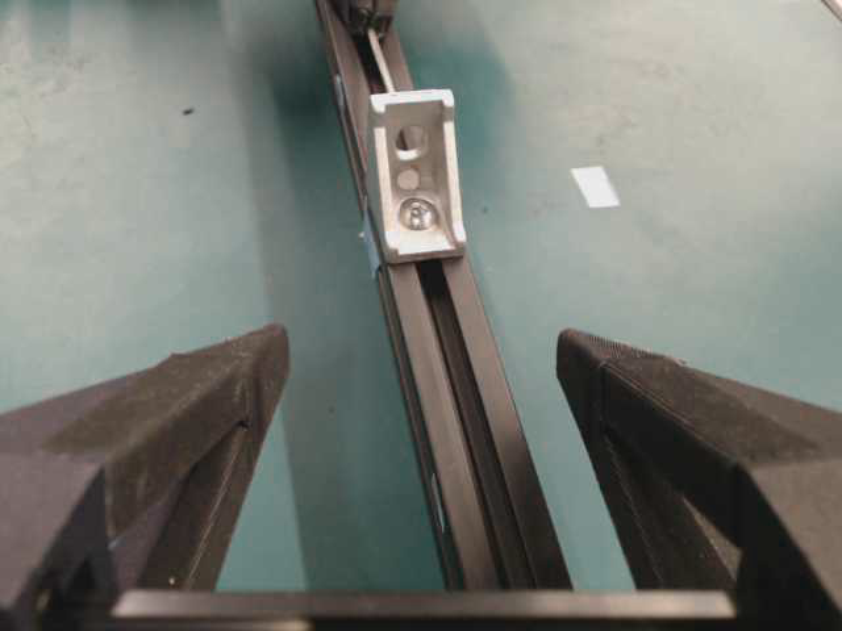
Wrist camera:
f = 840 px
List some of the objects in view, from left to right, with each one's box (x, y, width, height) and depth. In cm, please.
- black aluminum extrusion rail: [316, 0, 255, 589]; 15.5 cm
- silver metal corner bracket: [367, 89, 99, 174]; 20.2 cm
- metal screw: [400, 199, 38, 32]; 19.7 cm
- white paper piece: [571, 166, 49, 43]; 26.8 cm

